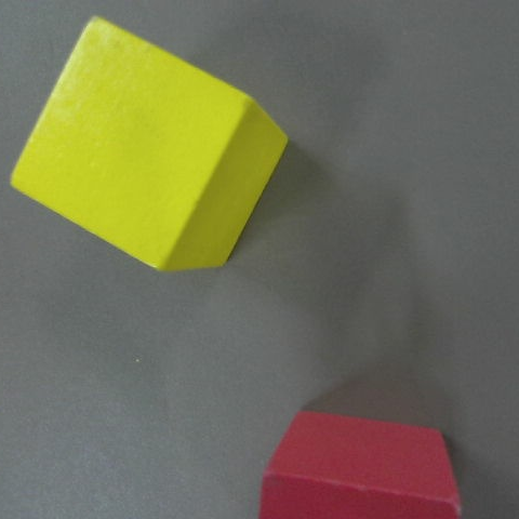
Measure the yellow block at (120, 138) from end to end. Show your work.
Real size ≈ 6.7 cm
Opposite edges: (48, 101), (253, 208)
Apparent size = √((253 − 48)² + (208 − 101)²) = 231 px
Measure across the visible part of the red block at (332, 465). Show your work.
Real size ≈ 5.2 cm
Opposite edges: (268, 465), (450, 465)
Apparent size = 450 − 268 = 182 px
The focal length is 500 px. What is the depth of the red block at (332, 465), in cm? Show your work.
Distance = focal length × real size / apparent size = 500 × 5.2 / 182 = 14.3 cm
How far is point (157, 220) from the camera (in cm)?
13.2
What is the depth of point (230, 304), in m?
0.181
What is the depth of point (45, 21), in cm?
18.6
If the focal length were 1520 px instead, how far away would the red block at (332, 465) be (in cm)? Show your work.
Distance = focal length × real size / apparent size = 1520 × 5.2 / 182 = 43.4 cm
